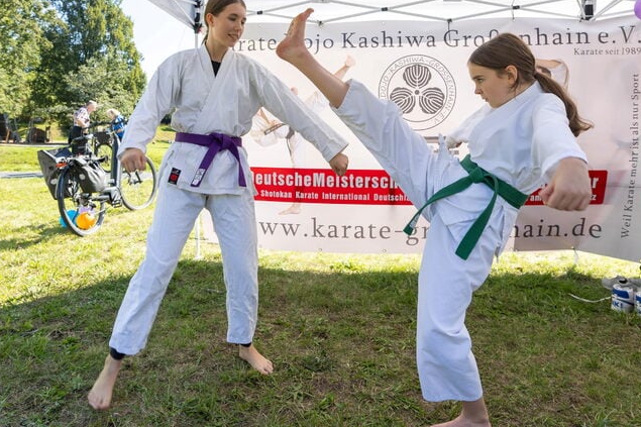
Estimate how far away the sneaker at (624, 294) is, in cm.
330.9
